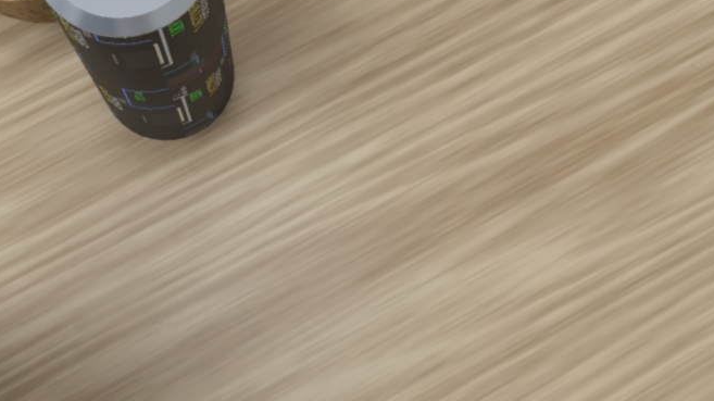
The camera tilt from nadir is 11°.
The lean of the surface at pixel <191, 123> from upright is 0°.
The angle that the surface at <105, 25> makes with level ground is 45°.
